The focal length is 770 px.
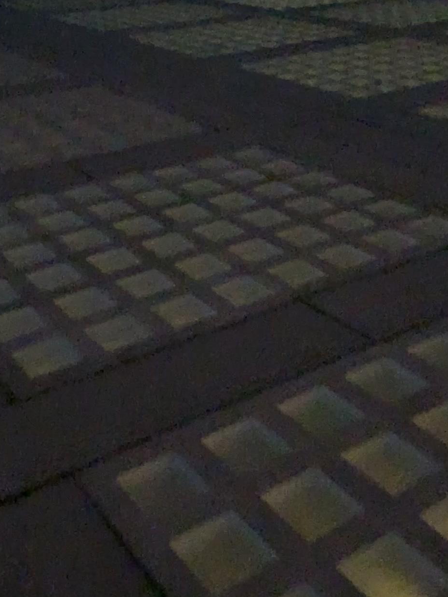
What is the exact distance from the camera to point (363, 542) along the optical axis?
1.83 m

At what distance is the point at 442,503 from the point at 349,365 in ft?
2.13

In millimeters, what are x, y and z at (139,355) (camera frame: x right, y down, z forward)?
(-284, 189, 2583)

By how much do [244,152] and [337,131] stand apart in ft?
2.52

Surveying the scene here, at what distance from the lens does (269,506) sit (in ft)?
6.37

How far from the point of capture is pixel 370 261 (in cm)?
322

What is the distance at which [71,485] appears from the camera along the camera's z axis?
6.55ft

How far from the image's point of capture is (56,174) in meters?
4.21

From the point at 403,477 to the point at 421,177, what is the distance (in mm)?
2459

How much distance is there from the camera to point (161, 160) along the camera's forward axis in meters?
4.42

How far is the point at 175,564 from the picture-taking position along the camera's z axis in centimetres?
178

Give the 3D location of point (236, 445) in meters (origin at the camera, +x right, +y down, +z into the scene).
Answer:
(0.04, 0.41, 2.17)

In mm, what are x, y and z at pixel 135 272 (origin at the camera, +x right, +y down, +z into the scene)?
(-362, -110, 3149)

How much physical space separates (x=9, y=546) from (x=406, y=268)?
197 centimetres

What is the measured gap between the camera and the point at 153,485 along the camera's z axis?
2.01 m

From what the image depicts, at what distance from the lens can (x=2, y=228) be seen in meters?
3.53

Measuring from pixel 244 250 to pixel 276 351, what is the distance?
2.75 ft
